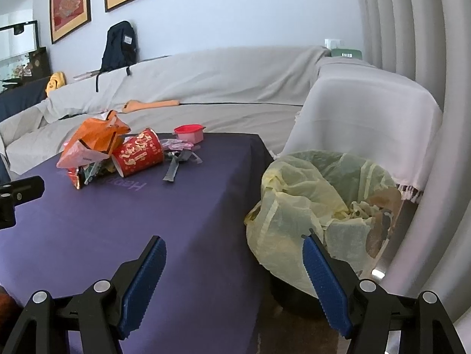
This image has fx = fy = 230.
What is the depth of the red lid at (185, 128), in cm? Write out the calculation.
Real size ~ 7.8 cm
Edge pixels: (173, 130), (205, 127)
Size in the image = sqrt((205 - 173)**2 + (130 - 127)**2) = 32 px
Distance = focal length * real size / size in the image = 230 * 7.8 / 32 = 56.1 cm
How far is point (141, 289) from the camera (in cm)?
7.9
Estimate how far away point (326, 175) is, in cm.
41.2
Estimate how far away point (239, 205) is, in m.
0.352
